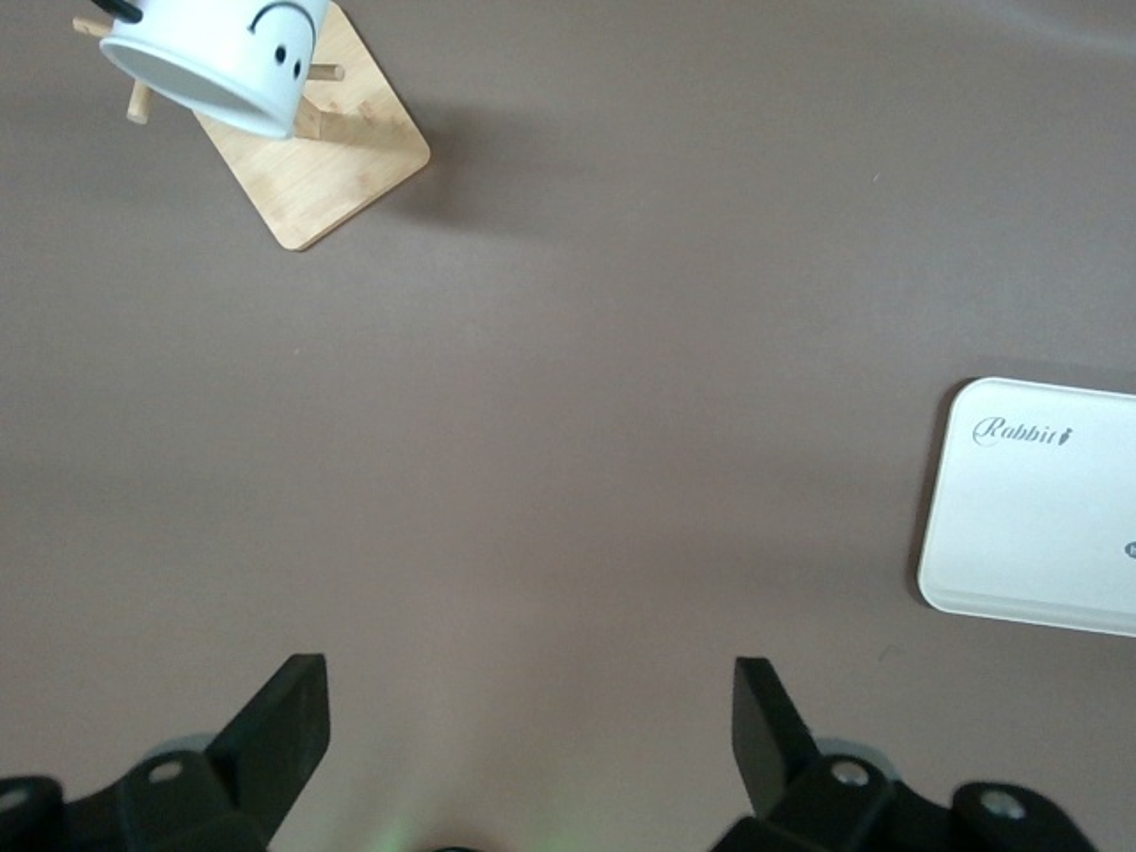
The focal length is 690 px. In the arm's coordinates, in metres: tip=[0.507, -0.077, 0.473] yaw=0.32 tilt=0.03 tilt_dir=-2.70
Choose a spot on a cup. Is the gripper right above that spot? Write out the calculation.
Cup: at (231, 61)
Going straight down, the gripper lands at: (581, 452)
Error right in the picture ~ -0.159 m
Error up in the picture ~ 0.233 m
Picture right, in the arm's axes = (cos(yaw), sin(yaw)) = (cos(0.32), sin(0.32)) = (0.949, 0.315)
Picture up, in the arm's axes = (-sin(yaw), cos(yaw)) = (-0.315, 0.949)
Move = error right * picture right + error up * picture up = -0.159 * (0.949, 0.315) + 0.233 * (-0.315, 0.949) = (-0.224, 0.171) m
Target = tip + move = (0.507, -0.077) + (-0.224, 0.171) = (0.283, 0.094) m
Length of the move = sqrt((-0.224)**2 + 0.171**2) = 0.282 m
Lined up (within 0.02 m)? 0.282 >= 0.02, so no
